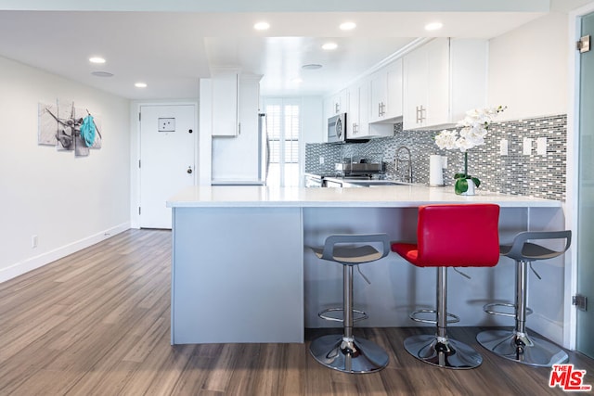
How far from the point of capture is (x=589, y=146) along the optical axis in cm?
234

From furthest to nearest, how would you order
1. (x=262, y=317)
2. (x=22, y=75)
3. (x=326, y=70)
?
(x=326, y=70), (x=22, y=75), (x=262, y=317)

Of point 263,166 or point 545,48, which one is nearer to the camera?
point 545,48

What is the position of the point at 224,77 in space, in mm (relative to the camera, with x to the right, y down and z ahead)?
(-847, -1403, 4848)

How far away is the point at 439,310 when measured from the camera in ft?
7.73

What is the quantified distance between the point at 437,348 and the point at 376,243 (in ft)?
2.35

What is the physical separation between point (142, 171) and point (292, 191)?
14.3 feet

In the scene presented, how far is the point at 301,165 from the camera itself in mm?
7145

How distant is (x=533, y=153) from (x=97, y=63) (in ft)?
12.4

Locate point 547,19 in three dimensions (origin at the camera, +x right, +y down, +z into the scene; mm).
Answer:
(1567, -1122, 2611)

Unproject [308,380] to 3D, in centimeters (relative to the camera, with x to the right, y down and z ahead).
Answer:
(6, 92, 210)

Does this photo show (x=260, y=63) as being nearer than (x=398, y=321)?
No

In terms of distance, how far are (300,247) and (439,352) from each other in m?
0.98

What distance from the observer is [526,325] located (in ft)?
9.26

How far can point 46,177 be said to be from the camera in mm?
4484

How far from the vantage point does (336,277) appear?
2.79m

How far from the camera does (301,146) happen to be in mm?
7098

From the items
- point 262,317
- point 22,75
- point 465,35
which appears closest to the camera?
point 262,317

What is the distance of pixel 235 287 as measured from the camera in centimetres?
252

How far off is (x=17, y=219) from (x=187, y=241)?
8.41 feet

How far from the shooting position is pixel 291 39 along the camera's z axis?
373 centimetres

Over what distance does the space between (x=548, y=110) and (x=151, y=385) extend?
2756 millimetres
